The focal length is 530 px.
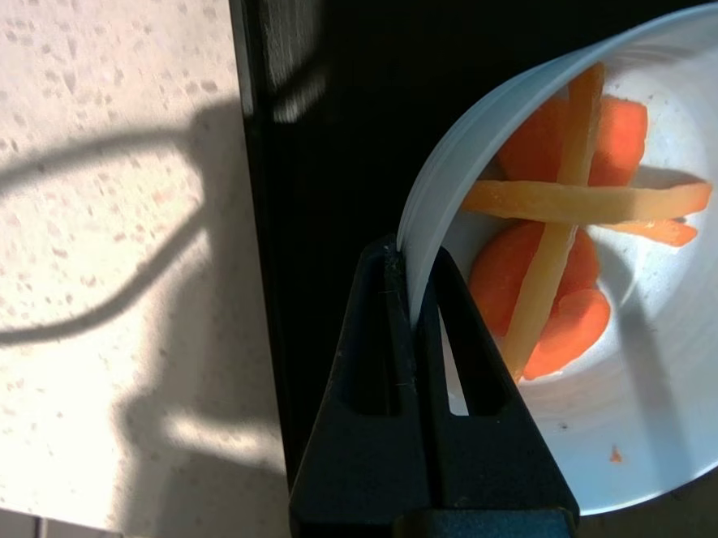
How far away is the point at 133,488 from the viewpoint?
21.4cm

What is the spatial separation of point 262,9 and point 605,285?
5.41 inches

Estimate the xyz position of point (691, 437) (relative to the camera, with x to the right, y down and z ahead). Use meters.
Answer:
(0.103, 0.053, 0.161)

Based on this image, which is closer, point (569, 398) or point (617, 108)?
point (617, 108)

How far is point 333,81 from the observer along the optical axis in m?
0.154

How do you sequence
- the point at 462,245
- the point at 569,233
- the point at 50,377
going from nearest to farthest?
the point at 569,233 < the point at 462,245 < the point at 50,377

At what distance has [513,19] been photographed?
0.149 m

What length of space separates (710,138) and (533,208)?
0.211 ft

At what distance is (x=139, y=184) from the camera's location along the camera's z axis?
0.556 feet

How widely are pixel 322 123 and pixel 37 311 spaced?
0.121m

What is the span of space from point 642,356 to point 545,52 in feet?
0.345

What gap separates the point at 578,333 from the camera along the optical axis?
0.158m

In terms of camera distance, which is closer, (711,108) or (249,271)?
(711,108)

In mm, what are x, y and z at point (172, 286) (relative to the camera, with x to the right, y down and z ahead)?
(-65, 6, 182)

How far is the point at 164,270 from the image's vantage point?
180 millimetres

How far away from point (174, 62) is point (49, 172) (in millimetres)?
54

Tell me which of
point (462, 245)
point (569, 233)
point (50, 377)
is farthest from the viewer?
point (50, 377)

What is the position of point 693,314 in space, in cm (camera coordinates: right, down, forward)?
(10.9, 1.5, 17.0)

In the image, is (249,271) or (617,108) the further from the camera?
(249,271)

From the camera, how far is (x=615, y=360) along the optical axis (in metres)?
0.182

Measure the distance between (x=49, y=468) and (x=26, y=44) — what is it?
16.0 cm

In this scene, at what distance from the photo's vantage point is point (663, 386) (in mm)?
172

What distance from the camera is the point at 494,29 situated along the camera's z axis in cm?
14.9
